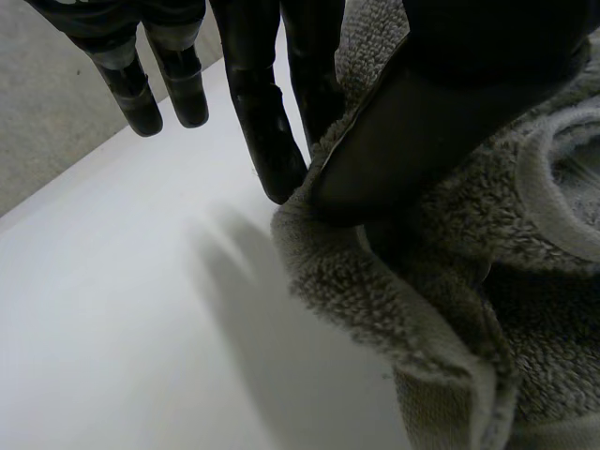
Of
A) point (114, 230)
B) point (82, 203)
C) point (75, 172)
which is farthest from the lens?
point (75, 172)

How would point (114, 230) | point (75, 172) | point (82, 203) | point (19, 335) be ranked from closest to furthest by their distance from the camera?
1. point (19, 335)
2. point (114, 230)
3. point (82, 203)
4. point (75, 172)

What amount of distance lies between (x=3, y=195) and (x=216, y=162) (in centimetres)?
41.9

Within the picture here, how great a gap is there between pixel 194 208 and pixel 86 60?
0.40m

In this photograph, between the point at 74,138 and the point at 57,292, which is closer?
the point at 57,292

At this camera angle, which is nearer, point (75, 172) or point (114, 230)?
point (114, 230)

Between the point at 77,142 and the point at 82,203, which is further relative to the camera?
the point at 77,142

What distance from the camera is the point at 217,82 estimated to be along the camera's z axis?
21.30 inches

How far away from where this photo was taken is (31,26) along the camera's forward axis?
1.663ft

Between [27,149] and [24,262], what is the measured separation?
269 mm

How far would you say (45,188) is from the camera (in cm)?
55.9

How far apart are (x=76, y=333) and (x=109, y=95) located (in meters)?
0.45

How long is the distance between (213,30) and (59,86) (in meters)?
0.26

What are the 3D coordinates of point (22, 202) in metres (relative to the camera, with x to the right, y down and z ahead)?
(-0.436, -0.041, 0.572)

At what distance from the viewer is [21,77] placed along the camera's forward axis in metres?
0.52

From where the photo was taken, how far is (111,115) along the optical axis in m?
0.60

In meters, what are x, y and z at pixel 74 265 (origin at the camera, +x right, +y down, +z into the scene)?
(-0.207, 0.034, 0.333)

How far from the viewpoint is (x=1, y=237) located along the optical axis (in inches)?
18.13

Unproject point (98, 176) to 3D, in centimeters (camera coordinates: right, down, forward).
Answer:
(-25.5, -6.5, 46.2)

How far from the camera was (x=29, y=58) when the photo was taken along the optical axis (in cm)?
51.8

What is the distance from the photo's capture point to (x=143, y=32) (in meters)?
0.58

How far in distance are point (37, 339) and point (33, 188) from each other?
0.40m

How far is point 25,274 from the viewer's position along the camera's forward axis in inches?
14.09
